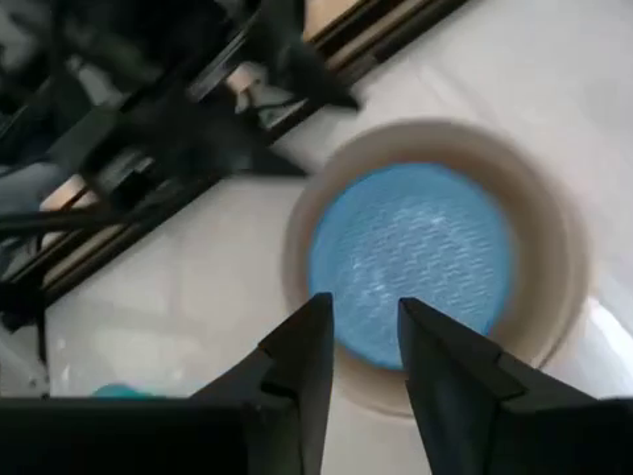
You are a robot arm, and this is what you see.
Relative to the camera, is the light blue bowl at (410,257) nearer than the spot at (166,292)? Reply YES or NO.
YES

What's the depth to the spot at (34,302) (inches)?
21.8 inches

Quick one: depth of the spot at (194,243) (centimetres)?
49.6 centimetres

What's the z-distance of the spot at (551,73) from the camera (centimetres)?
35.7 centimetres

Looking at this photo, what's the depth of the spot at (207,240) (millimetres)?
487 millimetres

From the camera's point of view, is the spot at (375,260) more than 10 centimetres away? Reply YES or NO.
YES

